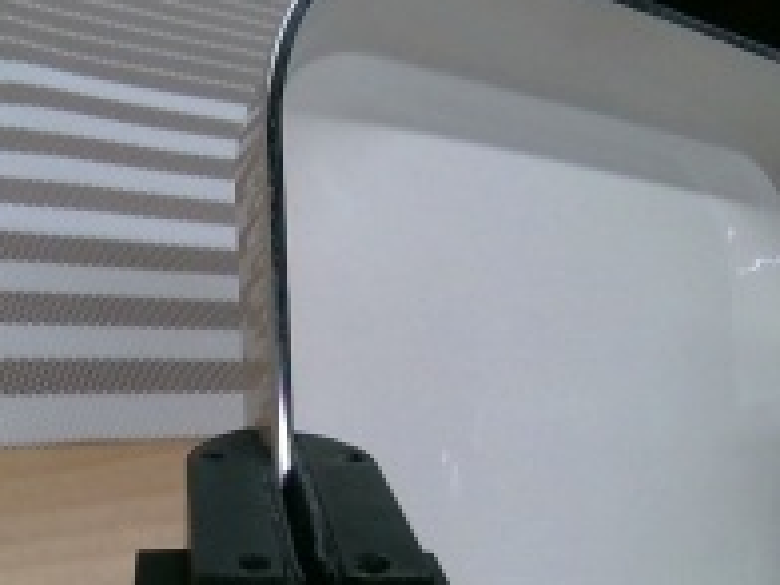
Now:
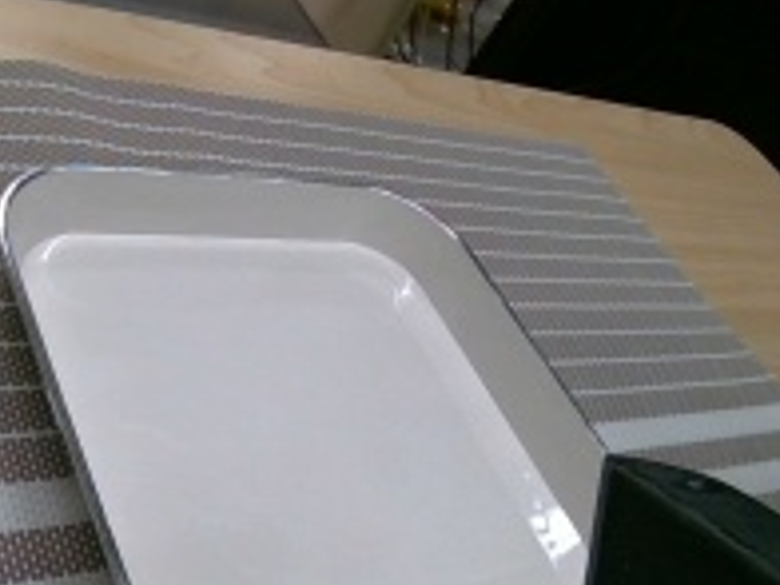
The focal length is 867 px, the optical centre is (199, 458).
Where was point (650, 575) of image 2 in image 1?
on the gripper
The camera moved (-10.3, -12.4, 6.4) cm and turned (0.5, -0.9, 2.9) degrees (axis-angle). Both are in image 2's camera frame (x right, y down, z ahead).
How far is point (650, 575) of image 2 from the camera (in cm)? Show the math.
Match in image 1: it moves with the camera, so can't triangulate
Estimated depth ≈ 8.3 cm
